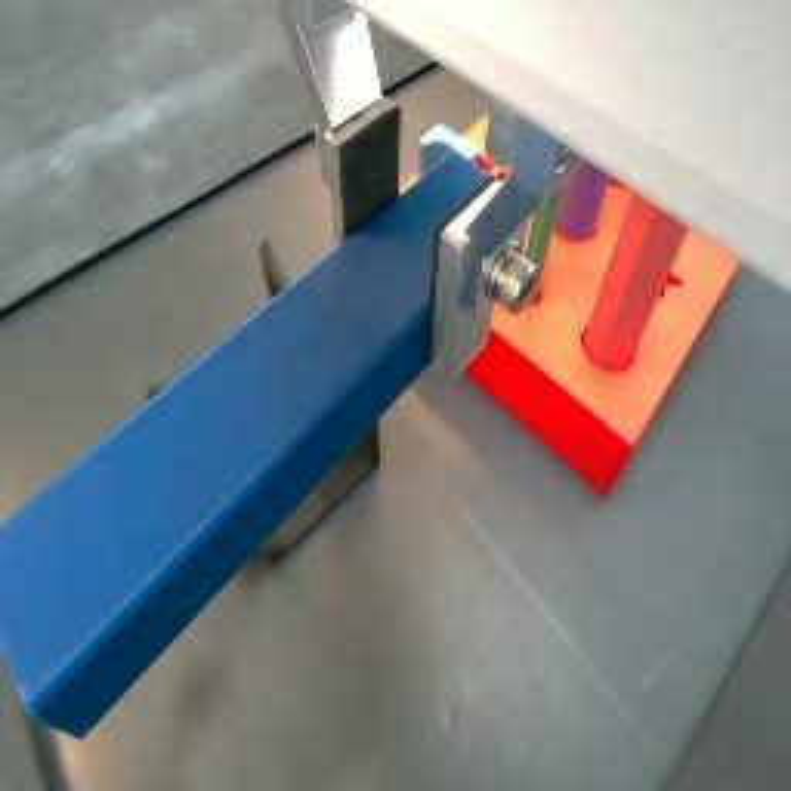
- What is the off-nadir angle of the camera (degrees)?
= 37
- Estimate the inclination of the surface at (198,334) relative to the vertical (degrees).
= 90
